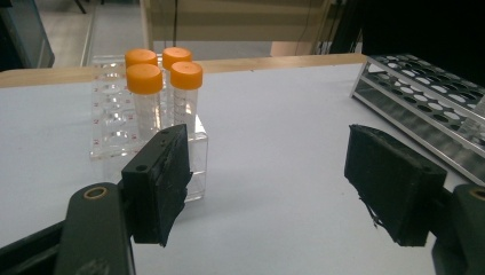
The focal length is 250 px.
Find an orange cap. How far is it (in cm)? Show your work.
Location: (143, 73)
Endpoints: (127, 79), (161, 79)
Apparent size = 161 - 127 = 34 px
Real size ≈ 1.9 cm
Distance = focal length × real size / apparent size = 250 × 1.9 / 34 = 14.0 cm
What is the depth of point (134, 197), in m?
0.069
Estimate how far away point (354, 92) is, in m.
0.417
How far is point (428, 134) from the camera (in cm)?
32.8
